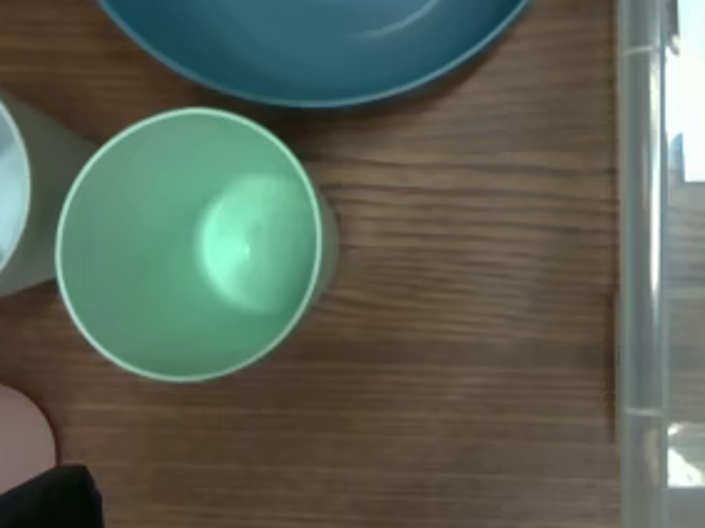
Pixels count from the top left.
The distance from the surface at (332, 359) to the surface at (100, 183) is 11.2 centimetres.
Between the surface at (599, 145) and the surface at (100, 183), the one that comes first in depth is the surface at (100, 183).
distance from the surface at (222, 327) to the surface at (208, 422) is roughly 5.0 centimetres
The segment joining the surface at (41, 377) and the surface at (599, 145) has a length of 23.4 centimetres.
